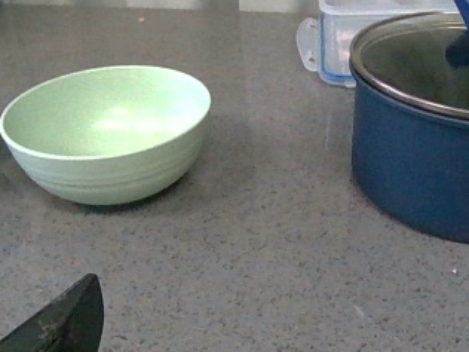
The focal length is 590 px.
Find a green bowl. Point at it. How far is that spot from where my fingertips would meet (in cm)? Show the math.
Where the fingertips would meet: pixel (333, 291), depth ≈ 10.0 cm
Green bowl: pixel (103, 135), depth ≈ 44.0 cm
Forward = object depth − fingertip depth = 44.0 − 10.0 = 34.0 cm
Right of the fingertips ≈ -14.5 cm
Down from the fingertips ≈ -3.9 cm
Straight-line distance = √(forward² + right² + down²) = √(34.0² + (-14.5)² + (-3.9)²) = 37.2 cm
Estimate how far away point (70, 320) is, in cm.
8.6
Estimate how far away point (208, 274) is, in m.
0.331
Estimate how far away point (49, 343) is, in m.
0.080
